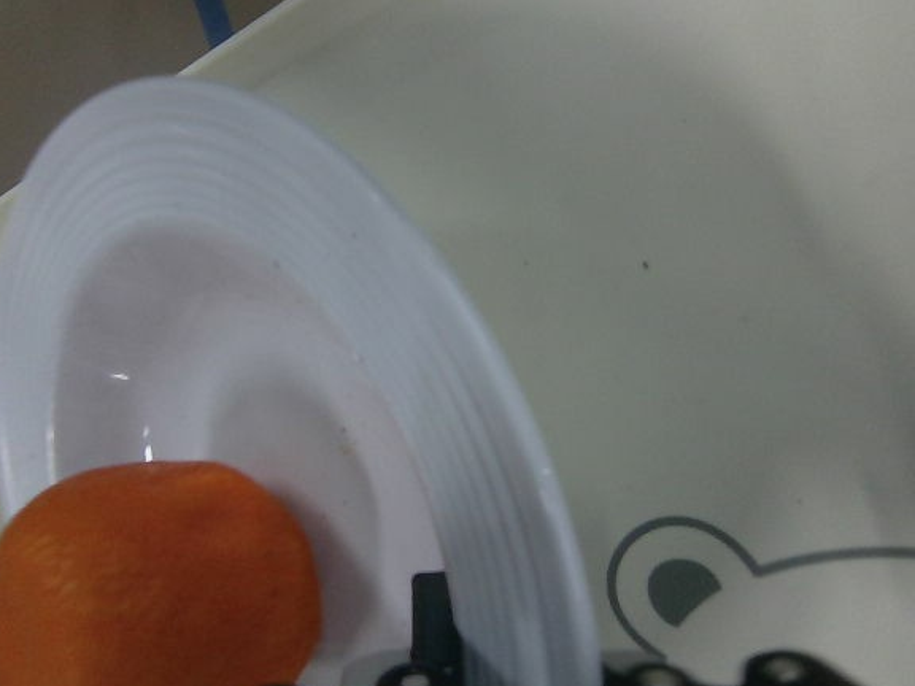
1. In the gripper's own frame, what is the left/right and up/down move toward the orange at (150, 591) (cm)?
left by 6.3, then up by 1.2
